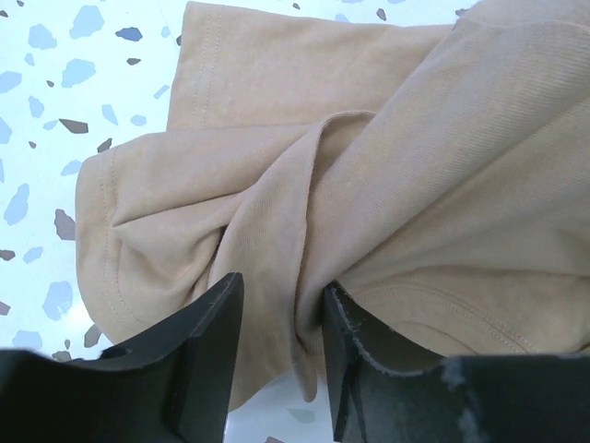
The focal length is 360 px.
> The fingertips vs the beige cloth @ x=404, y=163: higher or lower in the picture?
Lower.
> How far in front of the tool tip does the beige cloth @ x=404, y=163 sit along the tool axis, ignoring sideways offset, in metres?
About 0.018 metres.
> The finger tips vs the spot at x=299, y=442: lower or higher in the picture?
Higher.
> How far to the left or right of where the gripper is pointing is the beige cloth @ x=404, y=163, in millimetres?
Right by 44 millimetres.
